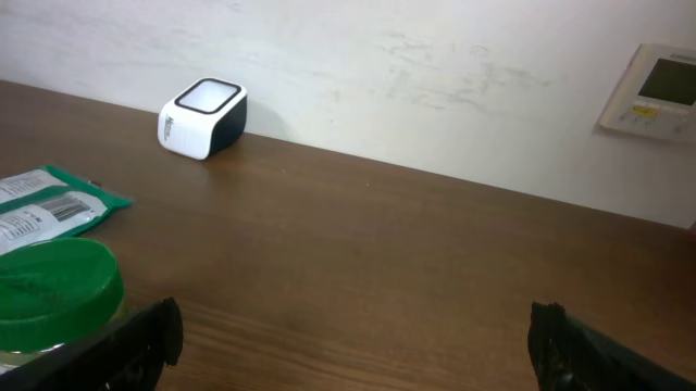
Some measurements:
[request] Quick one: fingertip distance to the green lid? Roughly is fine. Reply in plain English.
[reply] I estimate 0.18 meters.
